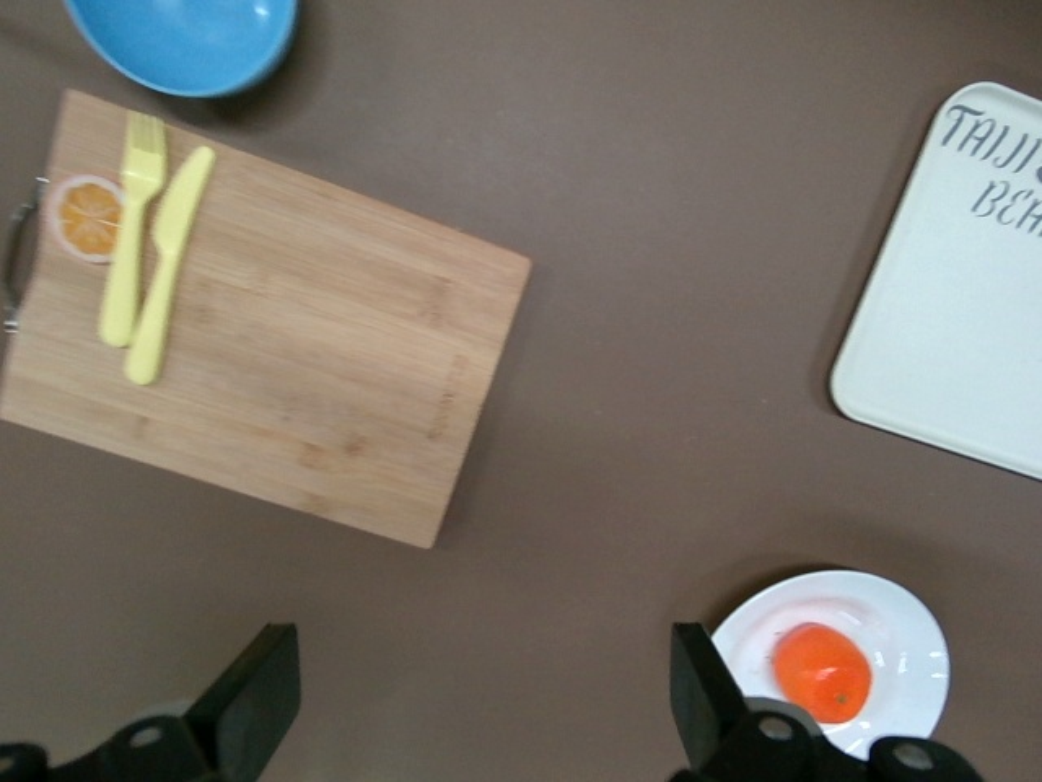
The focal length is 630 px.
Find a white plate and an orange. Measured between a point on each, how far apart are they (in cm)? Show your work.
White plate: at (896, 631), depth ≈ 53.9 cm
Orange: at (823, 672), depth ≈ 50.0 cm
Gap across the image ≈ 8.4 cm
Depth gap = 53.9 − 50.0 = 3.9 cm
Distance = √(gap across the image² + depth gap²) = √(8.4² + 3.9²) = 9.3 cm
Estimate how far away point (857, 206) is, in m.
0.478
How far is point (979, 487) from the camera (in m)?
0.533
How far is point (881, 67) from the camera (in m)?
0.460
